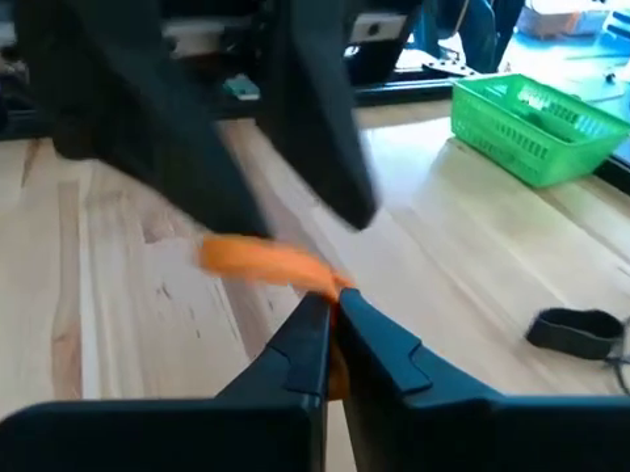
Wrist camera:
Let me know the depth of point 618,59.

Around 3713 millimeters.

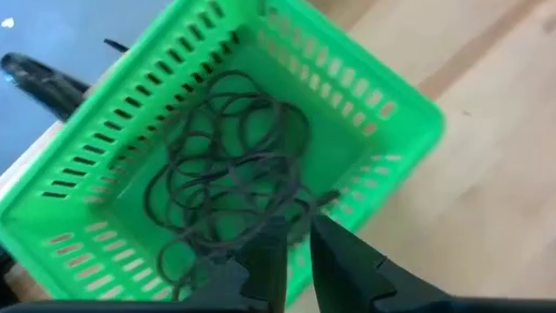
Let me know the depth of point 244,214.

Around 182 millimeters.

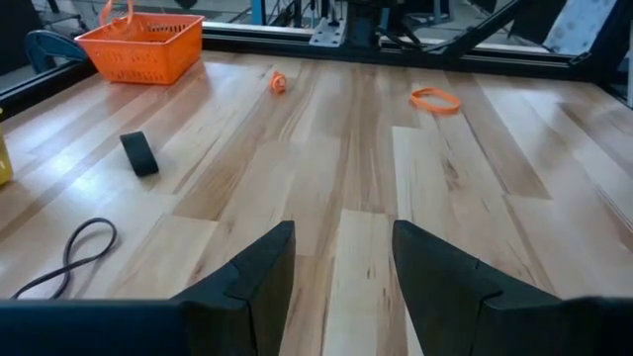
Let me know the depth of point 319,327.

Around 175 millimeters.

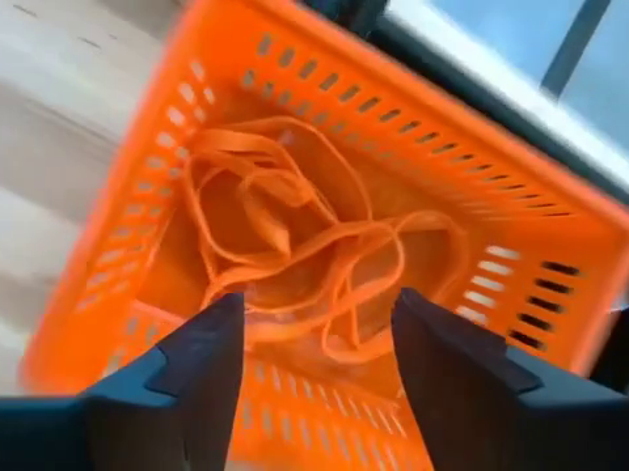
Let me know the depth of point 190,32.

Around 97 millimeters.

